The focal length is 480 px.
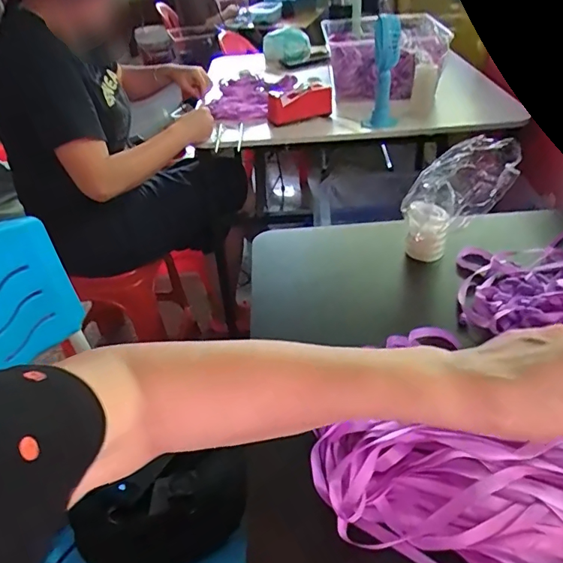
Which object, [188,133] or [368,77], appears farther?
[368,77]

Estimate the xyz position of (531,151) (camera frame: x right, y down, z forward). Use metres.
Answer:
(0.523, -0.272, 0.993)

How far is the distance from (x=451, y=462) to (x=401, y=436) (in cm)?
3.7

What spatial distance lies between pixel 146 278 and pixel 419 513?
1.075 metres

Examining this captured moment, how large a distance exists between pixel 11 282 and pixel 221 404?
23.02 inches

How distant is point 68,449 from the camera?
23.9cm

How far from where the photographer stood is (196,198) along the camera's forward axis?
134.8 centimetres

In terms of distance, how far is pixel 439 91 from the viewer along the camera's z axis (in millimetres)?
1474

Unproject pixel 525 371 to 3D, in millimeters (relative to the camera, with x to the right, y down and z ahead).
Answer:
(144, 53, 280)

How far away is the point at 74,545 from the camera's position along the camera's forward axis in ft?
2.188

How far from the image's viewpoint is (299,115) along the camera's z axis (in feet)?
3.894

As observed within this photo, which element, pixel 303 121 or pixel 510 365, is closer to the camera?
pixel 510 365

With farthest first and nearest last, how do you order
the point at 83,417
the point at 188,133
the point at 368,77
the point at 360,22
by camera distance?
the point at 360,22
the point at 368,77
the point at 188,133
the point at 83,417

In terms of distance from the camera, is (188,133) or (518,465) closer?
(518,465)

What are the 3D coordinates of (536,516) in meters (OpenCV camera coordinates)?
(0.169, 0.156, 0.316)

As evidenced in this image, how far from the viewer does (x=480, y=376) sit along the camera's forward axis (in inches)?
11.20

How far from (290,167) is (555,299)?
238.5cm

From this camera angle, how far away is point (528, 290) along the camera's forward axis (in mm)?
529

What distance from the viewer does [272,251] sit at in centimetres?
69.1

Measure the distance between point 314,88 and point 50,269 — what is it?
768mm

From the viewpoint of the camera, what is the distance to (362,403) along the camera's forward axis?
303mm

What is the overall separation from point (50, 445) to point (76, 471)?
0.067ft

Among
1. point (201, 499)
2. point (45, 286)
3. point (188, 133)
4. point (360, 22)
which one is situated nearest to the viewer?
point (201, 499)
